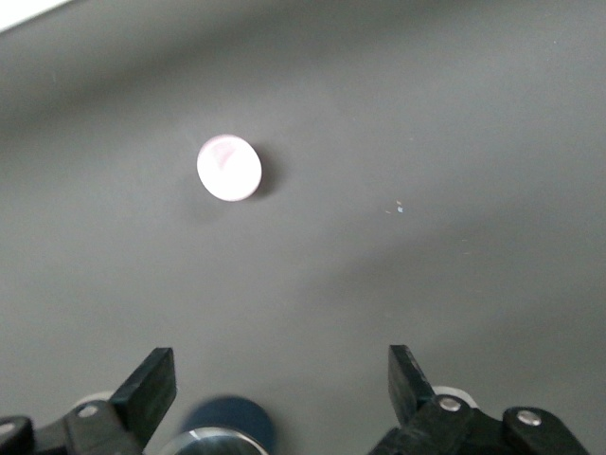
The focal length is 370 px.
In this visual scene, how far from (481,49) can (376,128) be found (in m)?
0.183

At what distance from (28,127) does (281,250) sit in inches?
15.57

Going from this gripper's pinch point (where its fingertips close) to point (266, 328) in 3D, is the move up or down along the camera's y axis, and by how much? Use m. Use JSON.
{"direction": "down", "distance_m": 0.088}

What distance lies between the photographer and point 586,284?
0.574 m

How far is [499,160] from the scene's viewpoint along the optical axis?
21.25 inches

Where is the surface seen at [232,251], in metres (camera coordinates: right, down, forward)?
(-0.110, 0.030, 0.549)

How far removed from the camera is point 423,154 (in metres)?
0.535

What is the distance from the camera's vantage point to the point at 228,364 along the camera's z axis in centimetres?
57.7

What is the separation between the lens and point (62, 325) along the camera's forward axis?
21.97 inches

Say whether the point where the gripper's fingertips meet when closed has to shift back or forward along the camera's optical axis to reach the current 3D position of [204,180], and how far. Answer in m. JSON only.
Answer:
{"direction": "forward", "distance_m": 0.290}

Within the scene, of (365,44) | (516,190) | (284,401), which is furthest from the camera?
(284,401)

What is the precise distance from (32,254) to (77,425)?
556mm

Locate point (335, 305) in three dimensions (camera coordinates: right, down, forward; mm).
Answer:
(46, 114, 567)

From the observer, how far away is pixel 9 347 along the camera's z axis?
1.839 ft

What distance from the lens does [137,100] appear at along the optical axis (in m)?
0.509

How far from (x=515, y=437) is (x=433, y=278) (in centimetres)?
49.4

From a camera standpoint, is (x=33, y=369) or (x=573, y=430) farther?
(x=573, y=430)

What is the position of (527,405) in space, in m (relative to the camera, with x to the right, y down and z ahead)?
(0.369, 0.289, 0.605)

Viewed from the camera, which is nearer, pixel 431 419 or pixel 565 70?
pixel 431 419

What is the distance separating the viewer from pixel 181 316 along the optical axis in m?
0.562

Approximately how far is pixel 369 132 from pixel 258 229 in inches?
8.48

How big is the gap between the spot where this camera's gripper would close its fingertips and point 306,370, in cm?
44.8

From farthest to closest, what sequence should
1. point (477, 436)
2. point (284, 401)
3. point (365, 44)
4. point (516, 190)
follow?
point (284, 401)
point (516, 190)
point (365, 44)
point (477, 436)

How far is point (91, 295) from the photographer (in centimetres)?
55.2

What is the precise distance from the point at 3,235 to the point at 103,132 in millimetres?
216

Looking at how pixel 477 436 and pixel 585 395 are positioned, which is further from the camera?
pixel 585 395

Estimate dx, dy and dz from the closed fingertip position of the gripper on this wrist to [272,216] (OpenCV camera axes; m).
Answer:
(-0.040, -0.084, 0.378)
